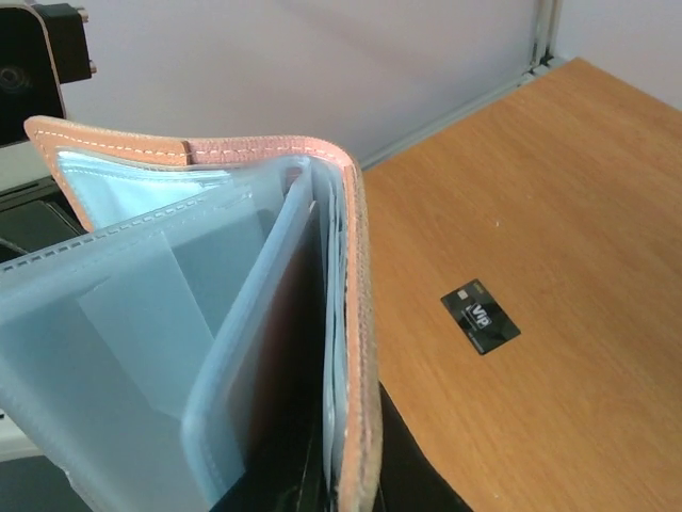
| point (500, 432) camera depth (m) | 0.42 |
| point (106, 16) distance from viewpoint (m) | 0.44 |
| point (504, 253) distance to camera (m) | 0.52 |
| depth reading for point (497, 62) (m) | 0.71 |
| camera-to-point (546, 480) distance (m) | 0.38 |
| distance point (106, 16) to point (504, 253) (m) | 0.53 |
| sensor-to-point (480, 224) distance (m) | 0.55 |
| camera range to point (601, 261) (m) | 0.48 |
